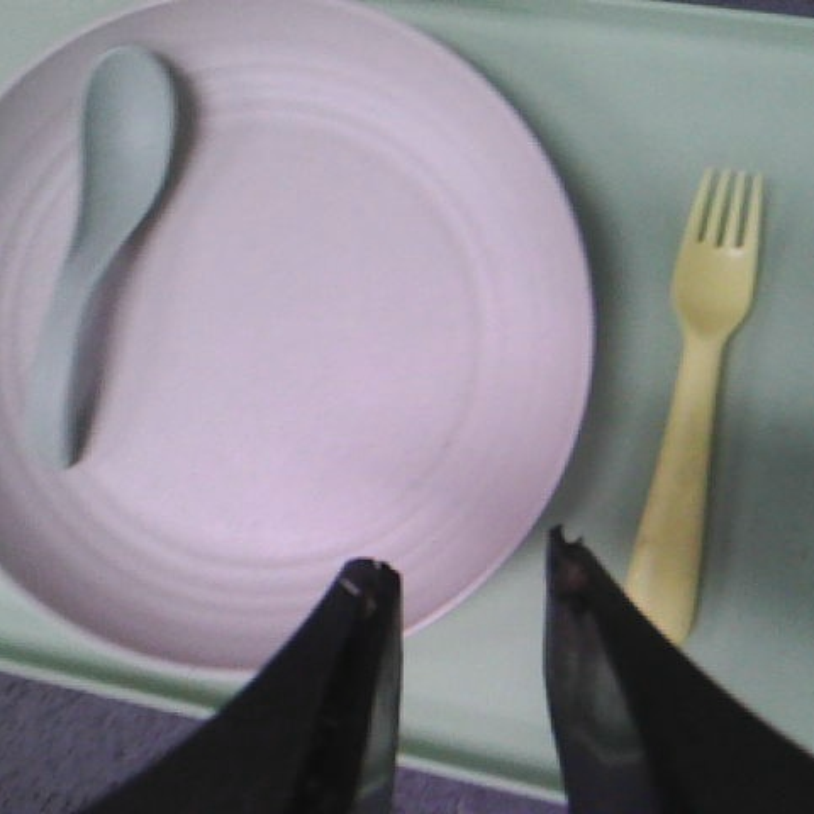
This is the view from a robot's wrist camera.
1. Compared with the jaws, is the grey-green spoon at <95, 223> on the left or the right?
left
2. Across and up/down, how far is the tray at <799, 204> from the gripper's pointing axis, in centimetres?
right 10.9 and up 3.0
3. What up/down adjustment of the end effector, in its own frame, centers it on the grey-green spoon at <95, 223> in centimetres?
up 2.3
